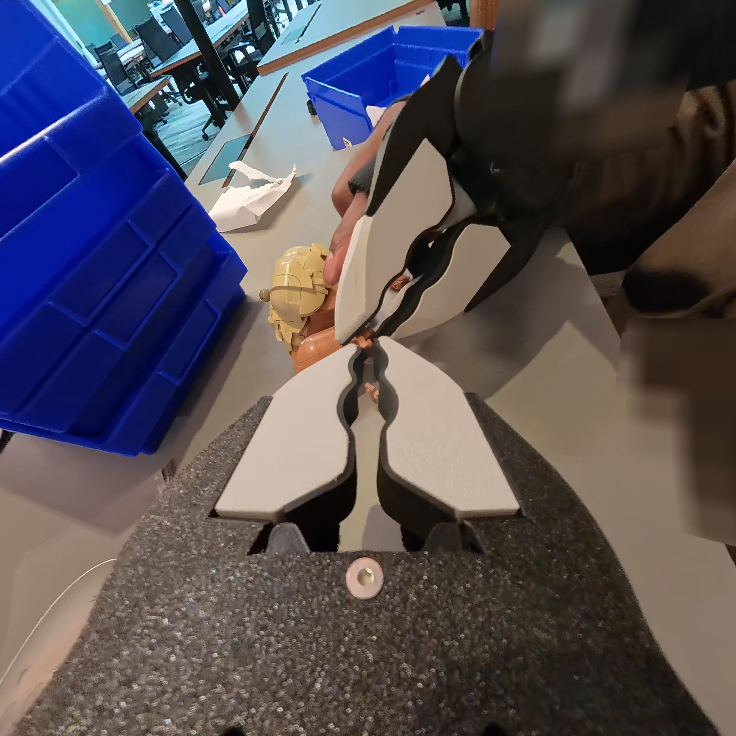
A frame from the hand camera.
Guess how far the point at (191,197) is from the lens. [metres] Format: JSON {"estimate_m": 0.258}
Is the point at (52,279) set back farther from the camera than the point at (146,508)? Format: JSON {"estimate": false}
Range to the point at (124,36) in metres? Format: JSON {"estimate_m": 4.559}
